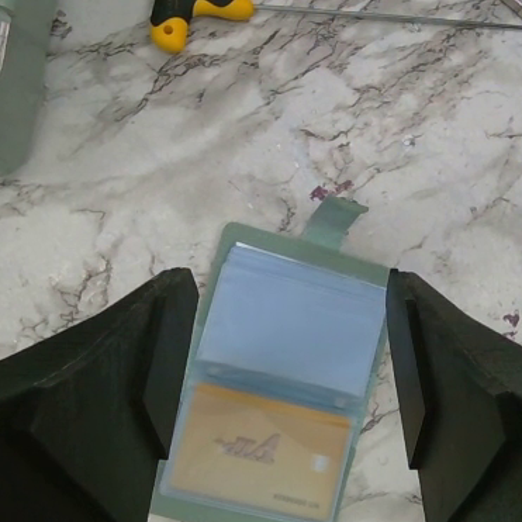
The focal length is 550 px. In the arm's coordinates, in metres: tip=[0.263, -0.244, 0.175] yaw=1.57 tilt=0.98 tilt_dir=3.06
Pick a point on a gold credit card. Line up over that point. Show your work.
Gold credit card: pixel (251, 450)
Spot straight below the gripper: (265, 278)
Offset right in the picture ≈ -0.007 m
Offset up in the picture ≈ -0.091 m
Picture right, in the arm's axes = (cos(yaw), sin(yaw)) = (cos(1.57), sin(1.57)) = (0.001, 1.000)
Picture up, in the arm's axes = (-sin(yaw), cos(yaw)) = (-1.000, 0.001)
Move = offset right × picture right + offset up × picture up = -0.007 × (0.001, 1.000) + (-0.091) × (-1.000, 0.001) = (0.091, -0.007) m
Target = tip + move = (0.263, -0.244) + (0.091, -0.007) = (0.354, -0.251) m
Distance to move = √(0.091² + (-0.007)²) = 0.091 m
Lined up before the move (within 0.02 m)? 0.091 ≥ 0.02, so no
